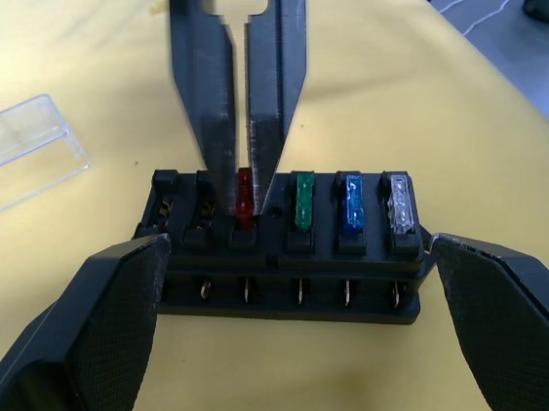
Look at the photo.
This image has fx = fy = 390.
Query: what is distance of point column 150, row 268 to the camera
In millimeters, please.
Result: 86mm
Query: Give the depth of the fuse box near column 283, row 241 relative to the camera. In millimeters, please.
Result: 117mm
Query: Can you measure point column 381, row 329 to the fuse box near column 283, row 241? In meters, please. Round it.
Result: 0.05m
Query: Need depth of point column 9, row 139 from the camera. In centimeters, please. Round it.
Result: 19cm
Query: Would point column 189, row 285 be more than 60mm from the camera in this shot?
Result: yes
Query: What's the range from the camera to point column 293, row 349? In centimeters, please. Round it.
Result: 12cm
